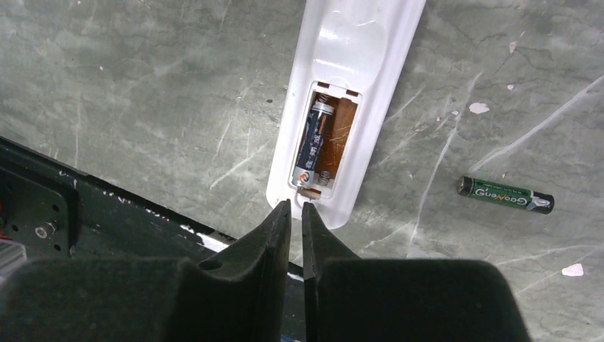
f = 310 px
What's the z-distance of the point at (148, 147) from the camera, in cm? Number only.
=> 20.2
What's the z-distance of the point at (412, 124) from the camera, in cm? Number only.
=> 15.7
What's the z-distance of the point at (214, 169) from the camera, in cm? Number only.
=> 19.6
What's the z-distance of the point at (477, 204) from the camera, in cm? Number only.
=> 16.5
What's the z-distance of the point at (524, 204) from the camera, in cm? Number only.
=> 14.9
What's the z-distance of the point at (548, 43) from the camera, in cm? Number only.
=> 13.1
